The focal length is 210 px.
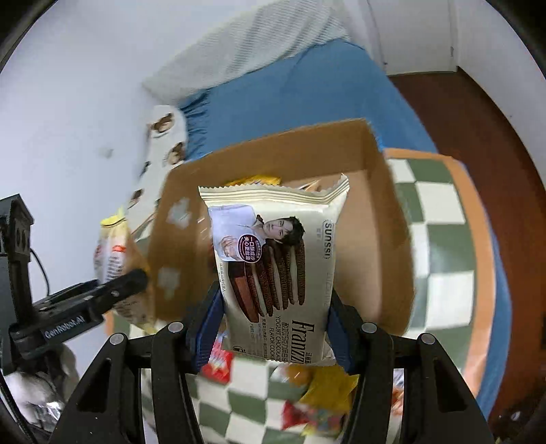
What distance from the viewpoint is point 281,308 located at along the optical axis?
0.098 m

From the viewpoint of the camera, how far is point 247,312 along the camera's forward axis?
10.2cm

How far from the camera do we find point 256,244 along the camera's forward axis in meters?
0.093

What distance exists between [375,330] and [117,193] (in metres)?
1.304

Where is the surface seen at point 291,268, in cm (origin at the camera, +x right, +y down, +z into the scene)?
(0.9, 1.7, 9.3)

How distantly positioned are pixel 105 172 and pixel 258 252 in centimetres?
127.3

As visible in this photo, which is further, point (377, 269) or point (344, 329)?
point (377, 269)

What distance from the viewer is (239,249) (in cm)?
9.6

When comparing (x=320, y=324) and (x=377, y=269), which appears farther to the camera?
(x=377, y=269)

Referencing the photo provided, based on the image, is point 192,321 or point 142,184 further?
point 142,184

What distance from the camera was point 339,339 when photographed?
79 mm

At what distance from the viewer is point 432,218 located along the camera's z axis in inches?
9.94

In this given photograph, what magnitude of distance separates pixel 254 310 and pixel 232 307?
1.2 centimetres

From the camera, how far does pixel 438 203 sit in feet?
0.842

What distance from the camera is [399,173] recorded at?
0.996 ft

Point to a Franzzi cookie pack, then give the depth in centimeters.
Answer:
(276, 266), 9.4 centimeters

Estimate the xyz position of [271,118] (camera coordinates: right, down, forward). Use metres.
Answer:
(-0.003, -0.482, 0.842)

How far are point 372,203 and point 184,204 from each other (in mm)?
314
